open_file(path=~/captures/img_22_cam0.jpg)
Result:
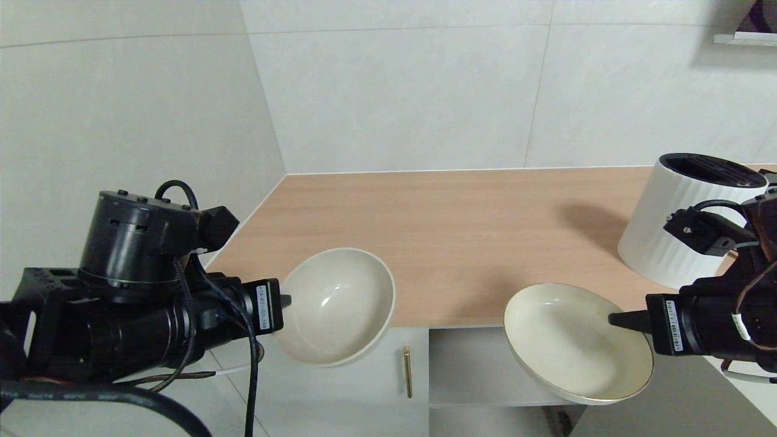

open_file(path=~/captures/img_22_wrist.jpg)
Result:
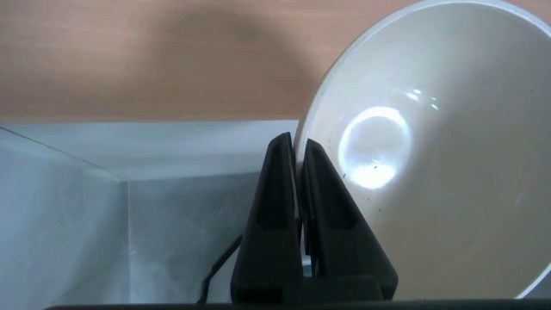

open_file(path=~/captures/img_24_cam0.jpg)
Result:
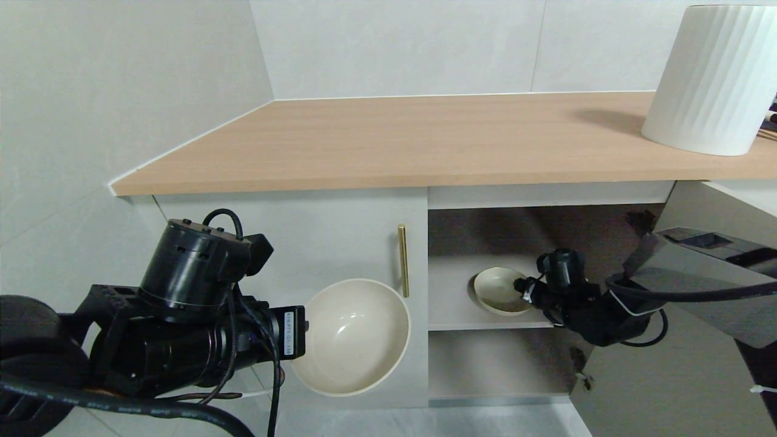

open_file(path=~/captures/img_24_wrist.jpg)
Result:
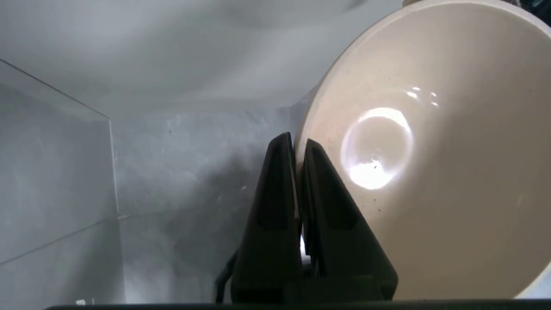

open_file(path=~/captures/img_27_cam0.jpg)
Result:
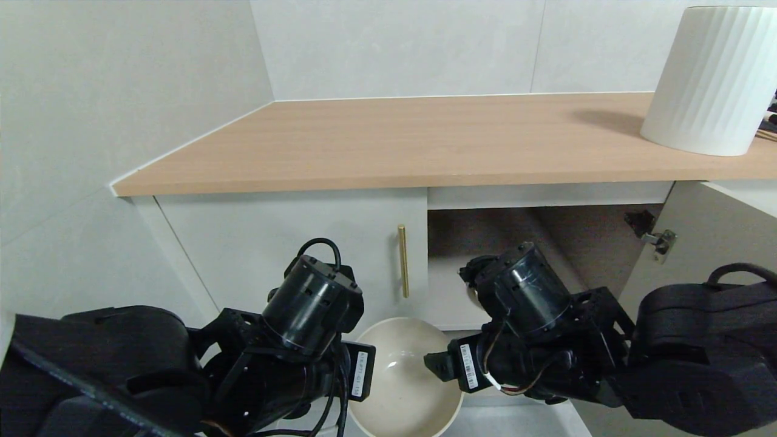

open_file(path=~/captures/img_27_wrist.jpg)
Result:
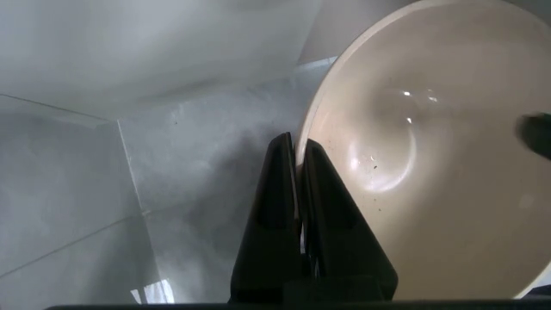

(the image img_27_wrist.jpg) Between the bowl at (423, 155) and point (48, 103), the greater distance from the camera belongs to point (48, 103).
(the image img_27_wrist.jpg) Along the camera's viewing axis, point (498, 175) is 152 mm out.
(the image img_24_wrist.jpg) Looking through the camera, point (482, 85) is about 148 mm away.
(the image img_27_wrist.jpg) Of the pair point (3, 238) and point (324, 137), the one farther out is point (3, 238).
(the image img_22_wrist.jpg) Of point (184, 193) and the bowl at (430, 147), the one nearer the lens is the bowl at (430, 147).
